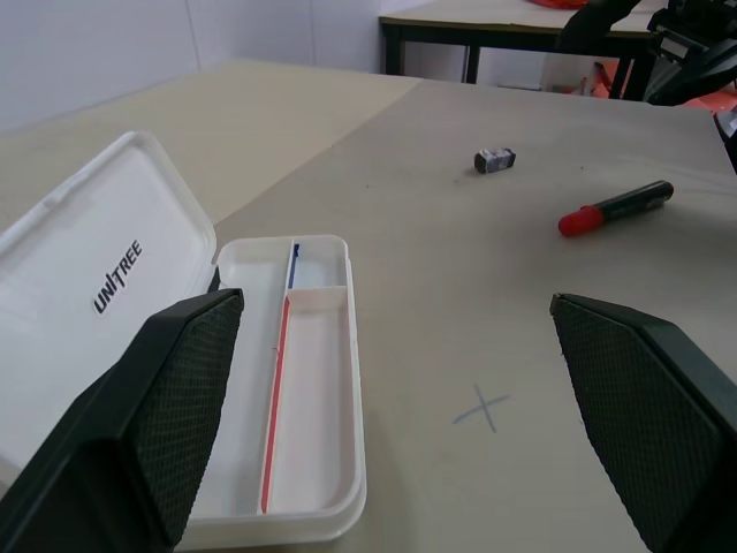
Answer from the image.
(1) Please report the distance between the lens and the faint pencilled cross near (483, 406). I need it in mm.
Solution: 210 mm.
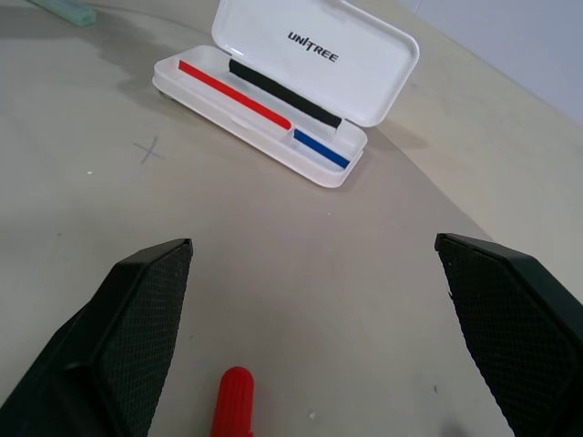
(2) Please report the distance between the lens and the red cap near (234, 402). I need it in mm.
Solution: 151 mm.
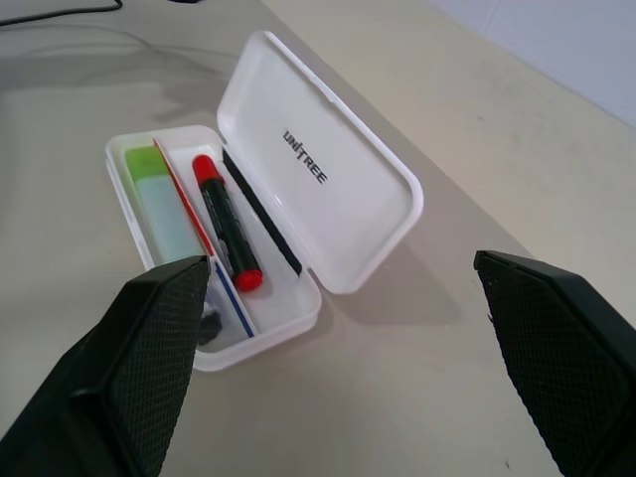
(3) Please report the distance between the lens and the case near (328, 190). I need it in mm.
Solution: 255 mm.
